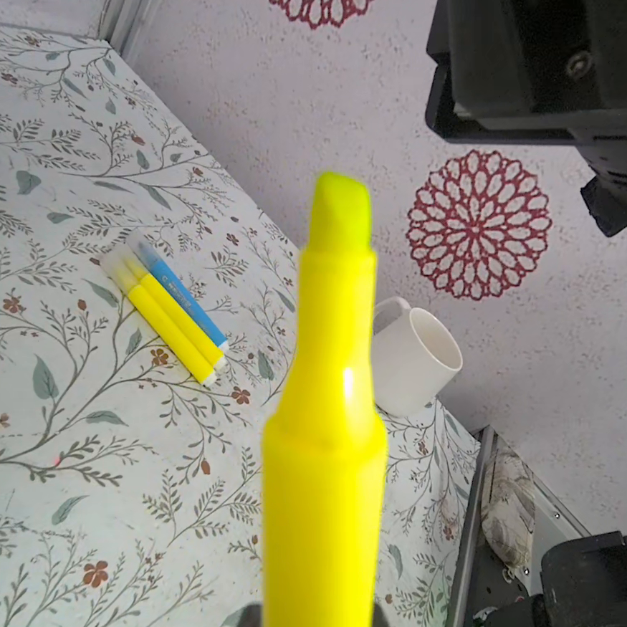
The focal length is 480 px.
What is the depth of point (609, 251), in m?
0.557
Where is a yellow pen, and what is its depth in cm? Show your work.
Pixel: (324, 429)
Edges: (262, 481), (383, 481)
Apparent size = 383 − 262 = 121 px
Physical size ≈ 1.5 cm
Depth = focal length × physical size ÷ apparent size = 480 × 1.5 ÷ 121 = 6.0 cm
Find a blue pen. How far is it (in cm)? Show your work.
Pixel: (143, 247)
Edges: (131, 235), (225, 349)
Apparent size = √((225 − 131)² + (349 − 235)²) = 148 px
Physical size ≈ 13.0 cm
Depth = focal length × physical size ÷ apparent size = 480 × 13.0 ÷ 148 = 42.2 cm
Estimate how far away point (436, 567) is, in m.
0.447
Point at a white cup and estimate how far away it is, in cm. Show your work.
Pixel: (415, 355)
Edges: (417, 307), (417, 411)
Apparent size = 411 − 307 = 104 px
Physical size ≈ 11.3 cm
Depth = focal length × physical size ÷ apparent size = 480 × 11.3 ÷ 104 = 52.2 cm
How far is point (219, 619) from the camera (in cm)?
29.3
